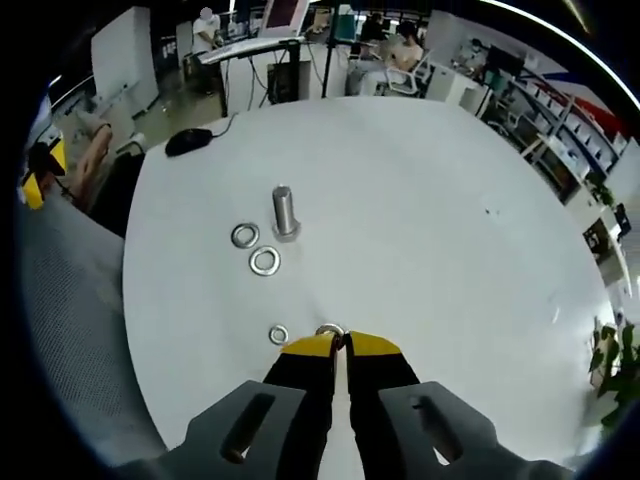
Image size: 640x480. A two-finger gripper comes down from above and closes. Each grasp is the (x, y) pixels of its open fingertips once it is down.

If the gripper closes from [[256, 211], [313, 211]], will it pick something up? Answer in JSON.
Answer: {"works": true}

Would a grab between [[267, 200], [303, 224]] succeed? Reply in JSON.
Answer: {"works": true}

